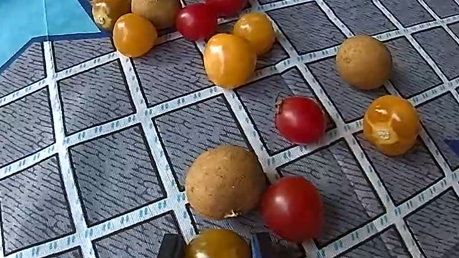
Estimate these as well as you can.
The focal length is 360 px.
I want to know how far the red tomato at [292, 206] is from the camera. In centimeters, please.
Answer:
12.1 cm
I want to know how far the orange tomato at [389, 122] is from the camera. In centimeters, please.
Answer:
13.4 cm
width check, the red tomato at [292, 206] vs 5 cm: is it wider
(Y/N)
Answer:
N
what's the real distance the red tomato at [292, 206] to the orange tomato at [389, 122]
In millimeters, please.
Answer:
55 mm
